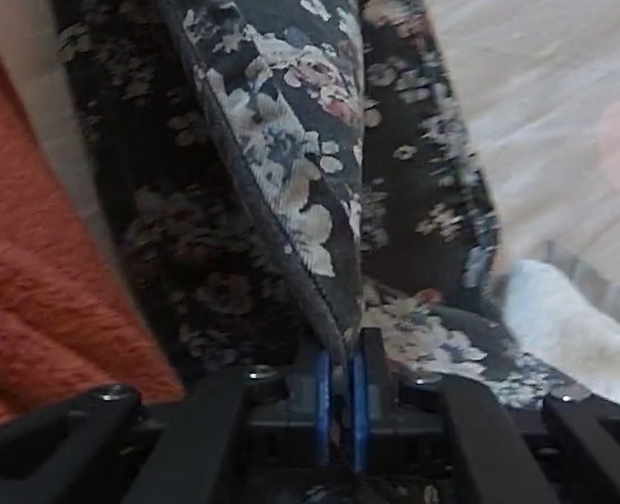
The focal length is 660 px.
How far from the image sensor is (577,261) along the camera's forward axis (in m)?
0.306

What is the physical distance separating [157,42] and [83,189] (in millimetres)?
65

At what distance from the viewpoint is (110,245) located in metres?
0.248

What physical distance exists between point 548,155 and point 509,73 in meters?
0.047

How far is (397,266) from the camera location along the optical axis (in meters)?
0.271

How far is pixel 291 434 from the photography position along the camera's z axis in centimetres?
9.5

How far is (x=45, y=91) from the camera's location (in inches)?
10.16

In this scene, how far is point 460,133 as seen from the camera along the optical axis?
291mm

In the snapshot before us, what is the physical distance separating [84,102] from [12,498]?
21.0 centimetres

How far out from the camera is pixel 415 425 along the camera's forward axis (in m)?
0.093

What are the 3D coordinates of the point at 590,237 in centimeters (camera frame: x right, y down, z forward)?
(13.9, -0.5, 31.1)

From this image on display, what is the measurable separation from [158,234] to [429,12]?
0.178 metres

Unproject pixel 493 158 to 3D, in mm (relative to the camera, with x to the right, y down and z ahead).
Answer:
(87, -44, 306)

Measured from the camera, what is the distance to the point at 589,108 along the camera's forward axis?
1.083 ft

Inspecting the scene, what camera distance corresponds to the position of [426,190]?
281mm

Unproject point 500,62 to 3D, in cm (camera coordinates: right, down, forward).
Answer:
(9.7, -9.6, 32.1)

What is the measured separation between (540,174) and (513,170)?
0.051ft

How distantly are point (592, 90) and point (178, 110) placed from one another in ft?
0.735
